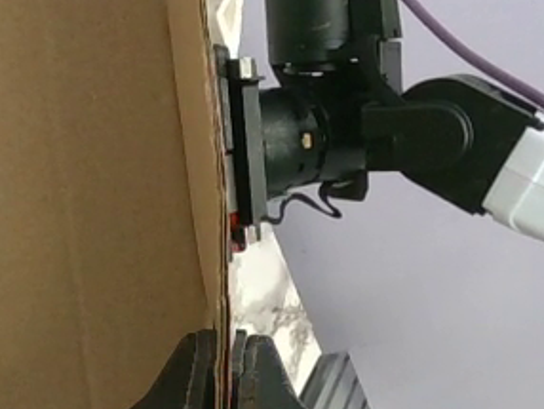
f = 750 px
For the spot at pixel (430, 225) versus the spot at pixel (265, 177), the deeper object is the spot at pixel (430, 225).
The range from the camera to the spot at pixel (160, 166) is 153 mm.
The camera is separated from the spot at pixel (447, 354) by 754 mm.
